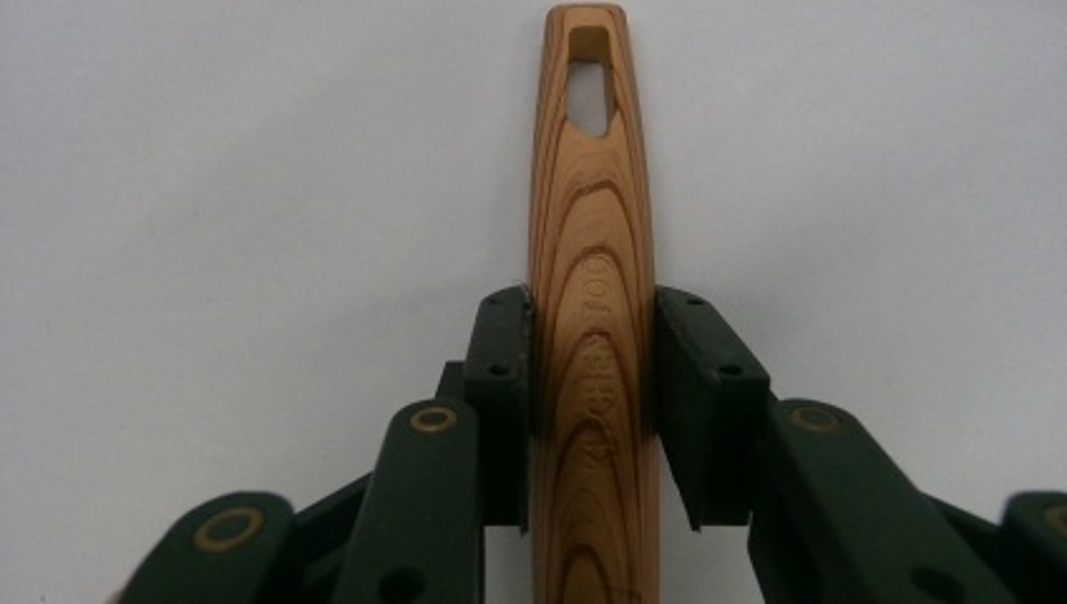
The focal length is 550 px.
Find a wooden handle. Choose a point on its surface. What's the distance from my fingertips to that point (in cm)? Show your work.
Where the fingertips would meet: at (580, 338), depth ≈ 11.4 cm
Wooden handle: at (592, 227), depth ≈ 8.7 cm
Ahead = object depth - fingertip depth = 8.7 - 11.4 = -2.7 cm
Right of the fingertips ≈ 0.0 cm
Down from the fingertips ≈ -1.9 cm
Distance = √(ahead² + right² + down²) = √((-2.7)² + 0.0² + (-1.9)²) = 3.3 cm
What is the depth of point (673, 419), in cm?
8.3
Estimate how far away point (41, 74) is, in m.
0.115
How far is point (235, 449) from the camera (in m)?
0.108
